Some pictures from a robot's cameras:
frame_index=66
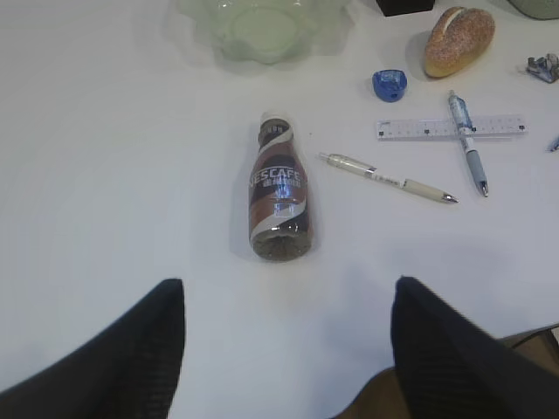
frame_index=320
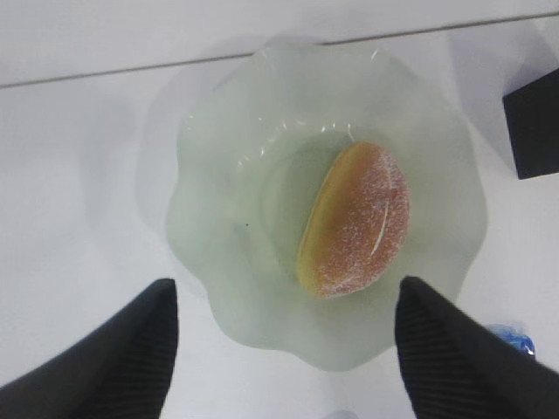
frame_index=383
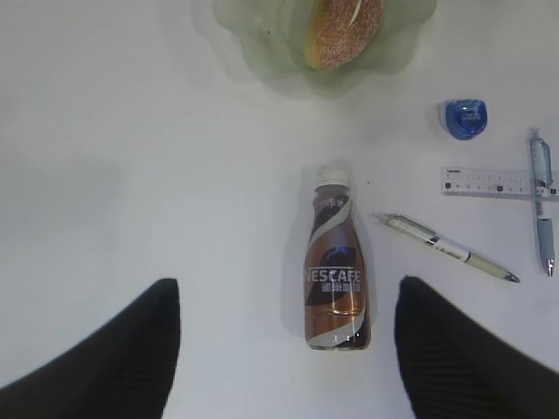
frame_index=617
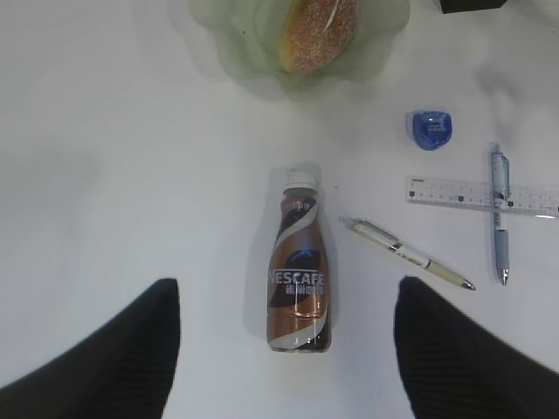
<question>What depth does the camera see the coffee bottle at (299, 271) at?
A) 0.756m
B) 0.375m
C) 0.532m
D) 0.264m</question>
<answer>B</answer>
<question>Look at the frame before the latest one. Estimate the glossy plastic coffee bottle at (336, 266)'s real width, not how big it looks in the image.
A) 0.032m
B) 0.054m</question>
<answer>B</answer>
